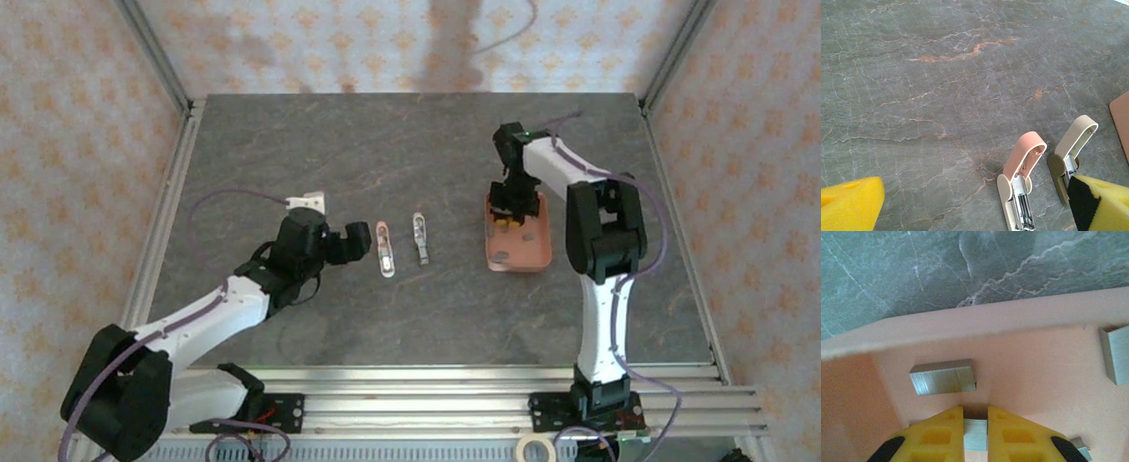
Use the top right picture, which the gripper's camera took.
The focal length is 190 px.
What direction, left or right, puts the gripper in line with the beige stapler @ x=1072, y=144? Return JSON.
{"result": "right"}
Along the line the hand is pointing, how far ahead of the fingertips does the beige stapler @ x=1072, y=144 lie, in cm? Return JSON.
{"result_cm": 10.4}
